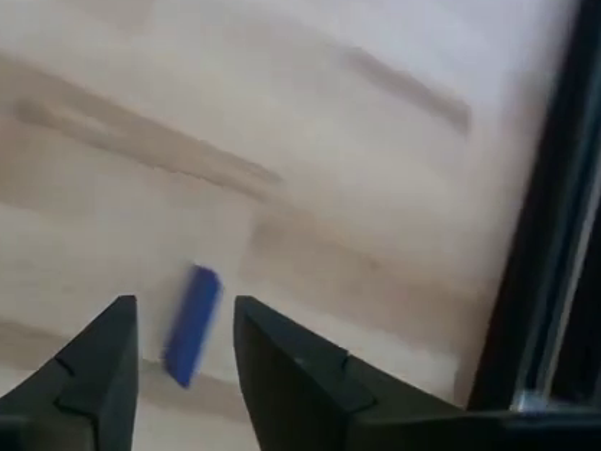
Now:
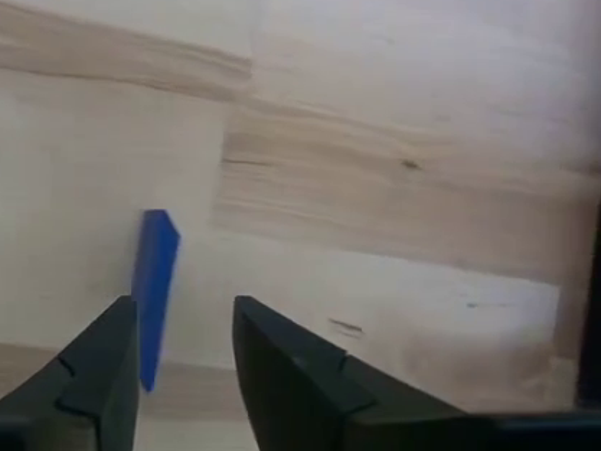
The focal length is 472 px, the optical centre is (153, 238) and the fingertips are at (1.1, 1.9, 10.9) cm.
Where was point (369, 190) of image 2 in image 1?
[345, 276]
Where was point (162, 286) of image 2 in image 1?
[202, 317]
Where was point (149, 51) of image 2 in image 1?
[213, 158]
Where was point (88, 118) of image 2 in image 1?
[167, 197]
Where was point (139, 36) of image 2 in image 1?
[207, 147]
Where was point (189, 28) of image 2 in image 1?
[241, 147]
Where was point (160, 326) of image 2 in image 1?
[198, 347]
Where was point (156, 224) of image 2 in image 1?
[201, 274]
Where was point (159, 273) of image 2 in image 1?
[201, 307]
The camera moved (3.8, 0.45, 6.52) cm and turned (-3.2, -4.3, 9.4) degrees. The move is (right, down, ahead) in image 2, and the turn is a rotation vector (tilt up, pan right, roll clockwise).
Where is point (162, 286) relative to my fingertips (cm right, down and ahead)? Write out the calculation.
In image 1: (202, 317)
Lens distortion: small
Corrected for the turn = (202, 317) rotated by (3.2, 4.3, -9.4) degrees = (248, 279)
Shift in x = 248 - 162 = 86 px
Pixels from centre = 248 - 153 = 95 px
Depth = (focal length * move right - pixels from centre * move ahead) / shift = (472 * 3.8 - 95 * 6.52) / 86 = (1793.6 - 619.4) / 86 = 1174.2 / 86 = 13.7 cm
Right of the camera = (x - centre x) * depth / focal length = (162 - 153) * 13.7 / 472 = 0.3 cm
Down from the camera = (y - centre y) * depth / focal length = (286 - 238) * 13.7 / 472 = 1.4 cm
From the fingertips = (right, down, depth) - fingertips = (0.3, 1.4, 13.7) - (1.1, 1.9, 10.9) = (-0.8, -0.5, 2.8) cm
Would closing now pinch that exact spot? no
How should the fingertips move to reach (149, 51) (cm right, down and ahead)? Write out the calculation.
In image 1: (213, 158)
Lens distortion: small
Corrected for the turn = (213, 158) rotated by (3.2, 4.3, -9.4) degrees = (234, 118)
Shift in x = 234 - 149 = 85 px
Pixels from centre = 234 - 153 = 81 px
Depth = (focal length * move right - pixels from centre * move ahead) / shift = (472 * 3.8 - 81 * 6.52) / 85 = (1793.6 - 528.12) / 85 = 1265.48 / 85 = 14.9 cm
Right of the camera = (x - centre x) * depth / focal length = (149 - 153) * 14.9 / 472 = -0.1 cm
Down from the camera = (y - centre y) * depth / focal length = (51 - 238) * 14.9 / 472 = -5.9 cm
From the fingertips = (right, down, depth) - fingertips = (-0.1, -5.9, 14.9) - (1.1, 1.9, 10.9) = (-1.2, -7.8, 4.0) cm
Would closing now pinch that exact spot? no
